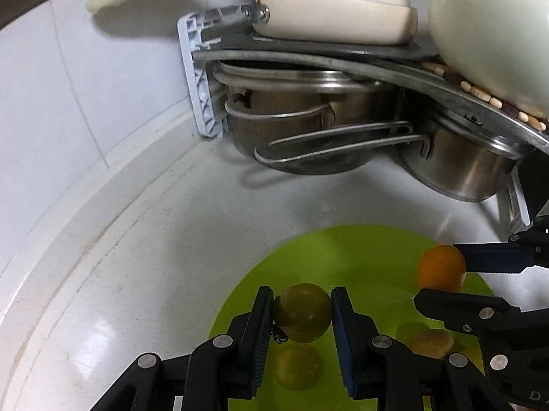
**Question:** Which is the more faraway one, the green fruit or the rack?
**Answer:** the rack

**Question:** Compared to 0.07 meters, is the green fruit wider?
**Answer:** nope

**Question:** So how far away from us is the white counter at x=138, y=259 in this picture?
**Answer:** roughly 0.199 meters

